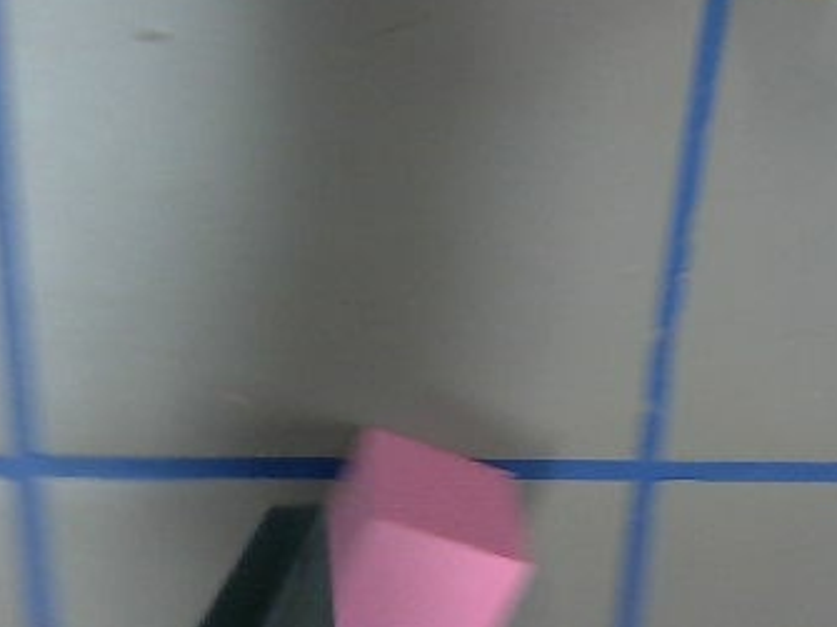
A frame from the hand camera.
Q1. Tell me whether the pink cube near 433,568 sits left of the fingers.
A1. yes

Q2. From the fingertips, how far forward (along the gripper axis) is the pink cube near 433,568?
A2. about 0.230 m

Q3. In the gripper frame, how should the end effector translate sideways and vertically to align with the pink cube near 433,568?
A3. 0.074 m left, 0.127 m down

